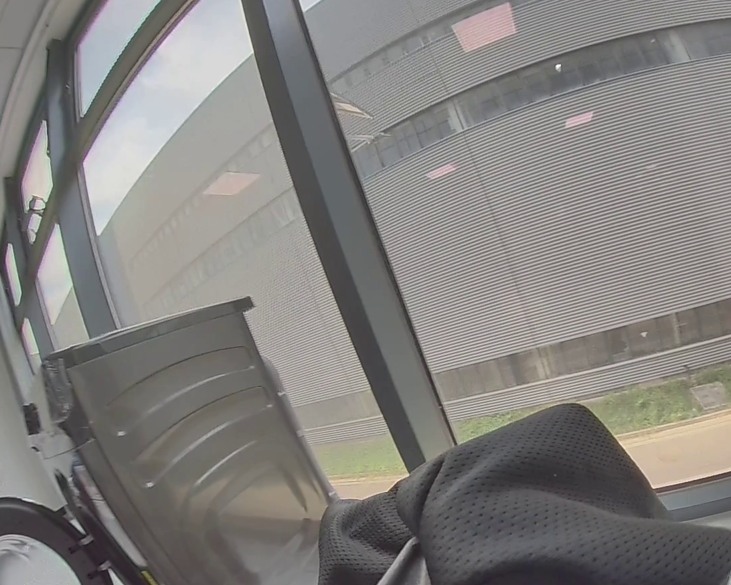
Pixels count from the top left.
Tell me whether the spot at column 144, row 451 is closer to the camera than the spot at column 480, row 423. Yes
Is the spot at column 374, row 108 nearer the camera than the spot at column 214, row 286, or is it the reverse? The spot at column 374, row 108
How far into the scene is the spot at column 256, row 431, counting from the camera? 24.5 in
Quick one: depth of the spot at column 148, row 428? 18.6 in
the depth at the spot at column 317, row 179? 28.7 in
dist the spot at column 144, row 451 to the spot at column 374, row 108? 31.2 in
